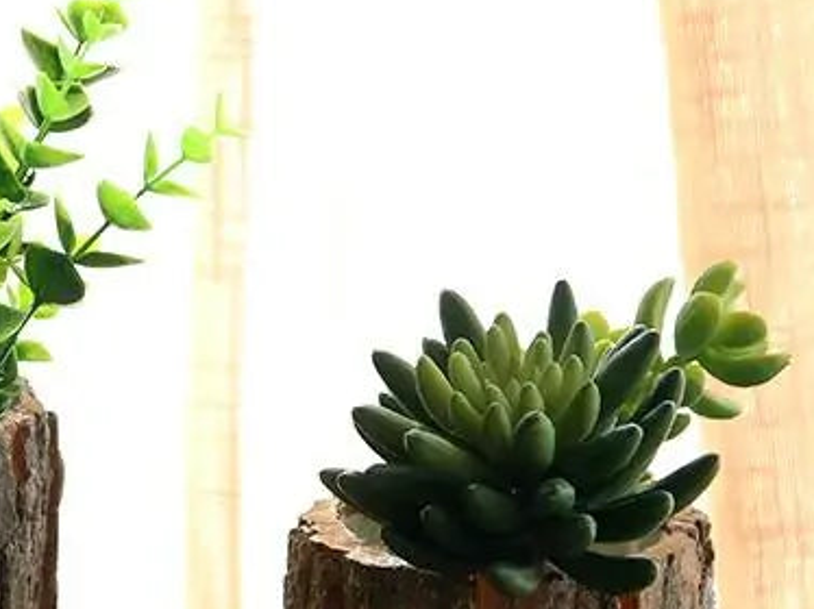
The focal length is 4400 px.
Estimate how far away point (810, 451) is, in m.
1.31
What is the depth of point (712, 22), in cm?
126.4
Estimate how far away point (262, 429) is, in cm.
134.3
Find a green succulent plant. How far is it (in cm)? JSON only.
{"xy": [549, 436], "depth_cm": 94.9}
